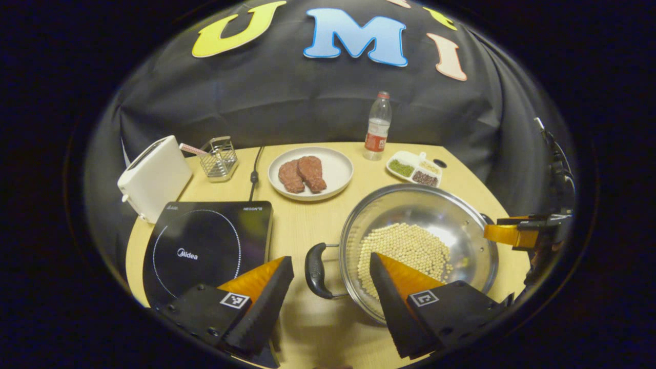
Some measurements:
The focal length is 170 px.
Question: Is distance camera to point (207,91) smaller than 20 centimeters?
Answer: No.

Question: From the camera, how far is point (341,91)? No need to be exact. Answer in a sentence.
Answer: Point (341,91) is at a depth of 46 centimeters.

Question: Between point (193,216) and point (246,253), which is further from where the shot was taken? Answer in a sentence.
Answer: Between point (246,253) and point (193,216), the more distant from the lens is point (193,216).

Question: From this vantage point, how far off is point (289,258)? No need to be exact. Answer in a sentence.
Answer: The camera sees point (289,258) at a depth of 14 centimeters.

